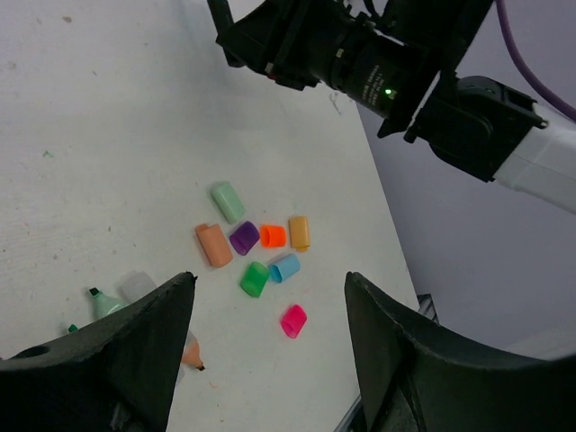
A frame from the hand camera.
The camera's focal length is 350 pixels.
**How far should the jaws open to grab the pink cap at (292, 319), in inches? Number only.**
1.2

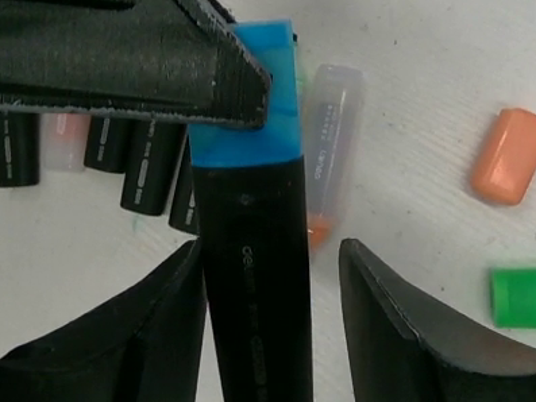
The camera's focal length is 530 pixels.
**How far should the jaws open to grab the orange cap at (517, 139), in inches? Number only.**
0.9

